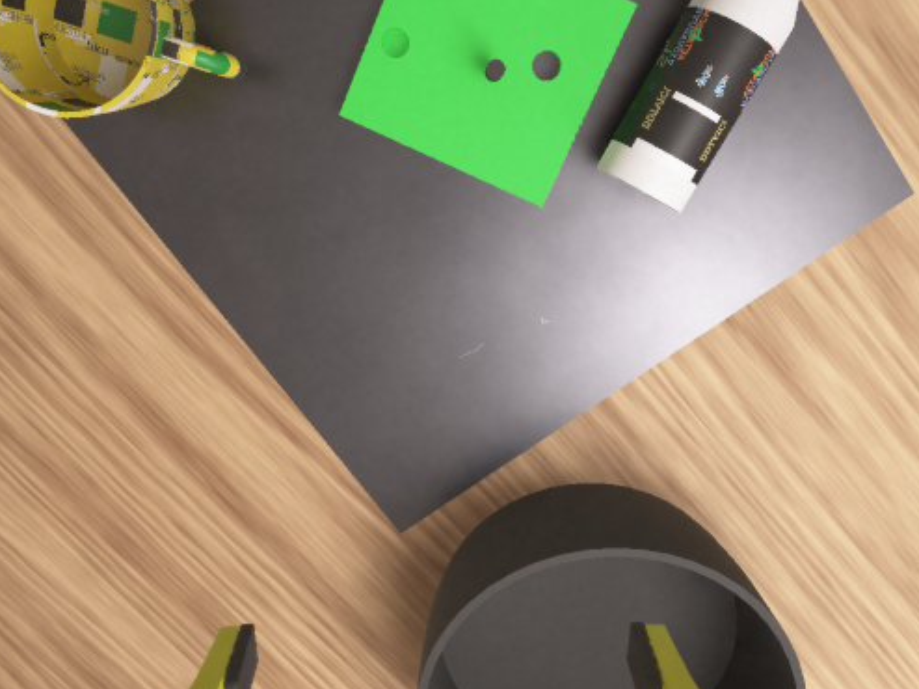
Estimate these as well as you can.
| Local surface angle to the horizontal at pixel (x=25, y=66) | 85° |
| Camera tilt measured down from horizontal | 76° |
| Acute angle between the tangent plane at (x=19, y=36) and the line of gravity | 5° |
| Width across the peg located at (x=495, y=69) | 1 cm |
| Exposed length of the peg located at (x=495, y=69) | 3 cm |
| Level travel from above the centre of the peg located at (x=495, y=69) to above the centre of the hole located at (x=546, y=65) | 3 cm |
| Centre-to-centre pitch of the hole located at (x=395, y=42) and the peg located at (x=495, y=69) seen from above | 5 cm |
